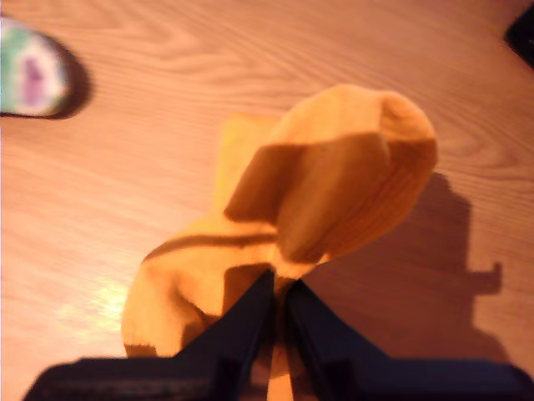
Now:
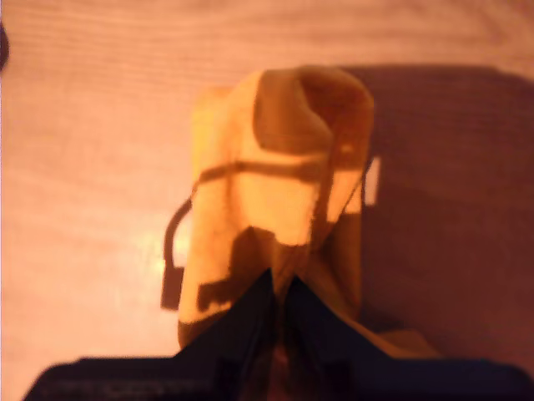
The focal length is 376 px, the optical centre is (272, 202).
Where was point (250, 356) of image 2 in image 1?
on the gripper
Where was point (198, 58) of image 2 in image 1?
[215, 115]
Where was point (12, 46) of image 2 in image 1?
[93, 92]
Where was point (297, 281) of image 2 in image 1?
on the gripper
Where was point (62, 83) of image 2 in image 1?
[124, 119]
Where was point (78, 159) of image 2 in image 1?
[129, 168]
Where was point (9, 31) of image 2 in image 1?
[92, 82]
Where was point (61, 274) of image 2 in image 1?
[105, 244]
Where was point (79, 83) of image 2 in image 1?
[136, 120]
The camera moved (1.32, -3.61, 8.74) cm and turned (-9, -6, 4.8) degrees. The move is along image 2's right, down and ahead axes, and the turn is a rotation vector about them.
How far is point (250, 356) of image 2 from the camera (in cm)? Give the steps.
Same point in image 1: it moves with the camera, so can't triangulate
Depth: about 8.1 cm
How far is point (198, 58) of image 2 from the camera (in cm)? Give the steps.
Same point in image 1: (215, 115)
Lens distortion: small
Without the rotation = (215, 115) rotated by (9, 6, -4.8) degrees = (243, 55)
Shift in x = 243 - 198 = 45 px
Pixels from centre = 243 - 272 = -29 px
Depth = (focal length * move right - pixels from centre * move ahead) / shift = (376 * 1.32 - (-29) * 8.74) / 45 = (496.32 - (-253.46)) / 45 = 749.78 / 45 = 16.7 cm
